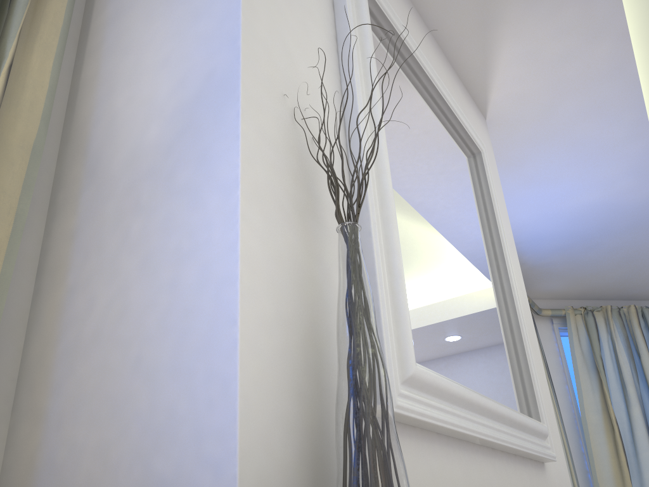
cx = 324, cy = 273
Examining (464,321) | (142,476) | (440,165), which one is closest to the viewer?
(142,476)

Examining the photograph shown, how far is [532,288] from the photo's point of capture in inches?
139

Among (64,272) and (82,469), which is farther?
(64,272)

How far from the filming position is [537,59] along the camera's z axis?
181 cm

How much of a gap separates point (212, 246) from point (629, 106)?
1.98m

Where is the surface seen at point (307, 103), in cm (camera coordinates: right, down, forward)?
(-3, -25, 81)

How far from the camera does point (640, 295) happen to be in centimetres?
375

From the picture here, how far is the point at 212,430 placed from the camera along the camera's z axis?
52 cm

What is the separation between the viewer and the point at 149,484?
54cm

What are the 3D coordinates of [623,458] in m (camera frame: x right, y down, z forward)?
(1.70, 1.05, 3.18)

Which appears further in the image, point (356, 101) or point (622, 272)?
point (622, 272)

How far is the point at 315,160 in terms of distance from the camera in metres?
0.74

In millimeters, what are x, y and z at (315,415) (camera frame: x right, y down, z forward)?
(-10, 153, 604)

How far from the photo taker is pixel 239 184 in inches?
24.0

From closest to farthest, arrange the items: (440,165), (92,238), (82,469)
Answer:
1. (82,469)
2. (92,238)
3. (440,165)

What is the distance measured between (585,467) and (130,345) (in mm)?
3311

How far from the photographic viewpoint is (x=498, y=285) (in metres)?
1.44

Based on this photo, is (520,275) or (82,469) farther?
(520,275)

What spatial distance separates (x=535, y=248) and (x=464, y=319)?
2.10 meters

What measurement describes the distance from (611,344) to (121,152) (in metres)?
3.51

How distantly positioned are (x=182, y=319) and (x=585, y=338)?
3.47 meters

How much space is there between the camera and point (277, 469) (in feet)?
1.73

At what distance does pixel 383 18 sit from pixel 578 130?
1265mm
